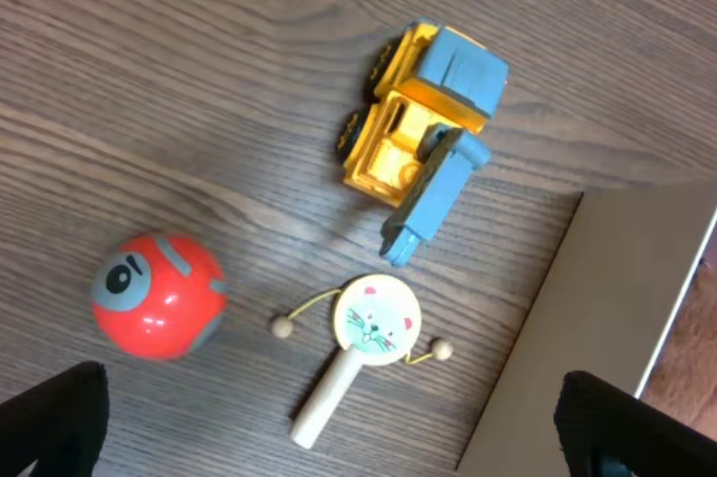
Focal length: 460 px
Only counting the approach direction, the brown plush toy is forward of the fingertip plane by 115 millimetres.
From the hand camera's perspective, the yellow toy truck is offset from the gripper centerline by 8 millimetres up.
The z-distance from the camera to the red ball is 197 millimetres.
